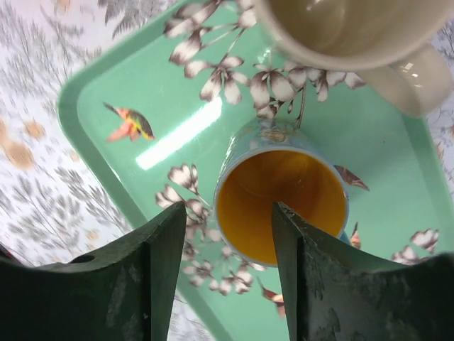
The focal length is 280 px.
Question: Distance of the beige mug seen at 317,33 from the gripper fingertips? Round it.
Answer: The beige mug seen at 317,33 is 18 cm away.

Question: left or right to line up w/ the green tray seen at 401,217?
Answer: Right for the green tray seen at 401,217.

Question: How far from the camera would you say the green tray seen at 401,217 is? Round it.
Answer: It's about 30 cm away.

